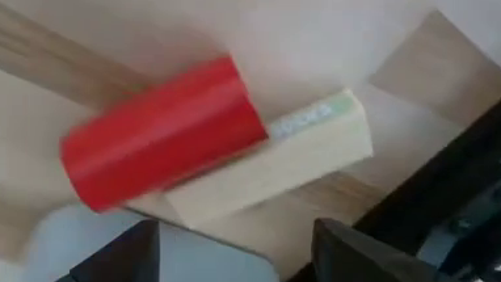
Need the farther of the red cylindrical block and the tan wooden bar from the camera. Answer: The tan wooden bar
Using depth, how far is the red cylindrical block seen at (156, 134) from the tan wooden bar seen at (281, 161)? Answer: 5.4cm
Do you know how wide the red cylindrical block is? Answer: 3.1cm
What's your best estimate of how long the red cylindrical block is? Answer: 5.9cm
